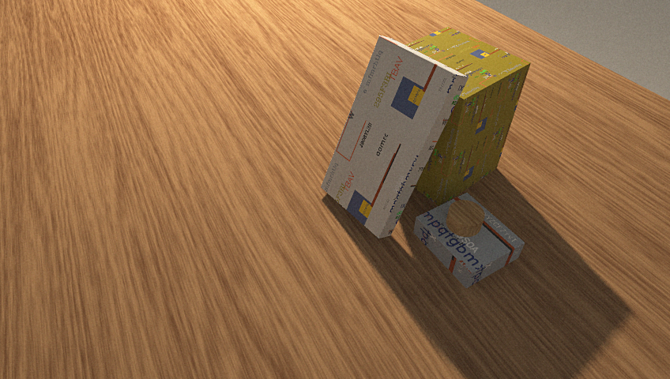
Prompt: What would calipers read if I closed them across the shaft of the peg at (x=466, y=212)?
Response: 3 cm

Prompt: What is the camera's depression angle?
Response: 45°

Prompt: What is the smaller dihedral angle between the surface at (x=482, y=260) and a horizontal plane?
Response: 0°

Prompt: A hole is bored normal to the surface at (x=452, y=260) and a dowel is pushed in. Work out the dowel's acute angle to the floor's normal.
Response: 89°

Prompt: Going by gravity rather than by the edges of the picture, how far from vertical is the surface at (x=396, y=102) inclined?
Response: 27°

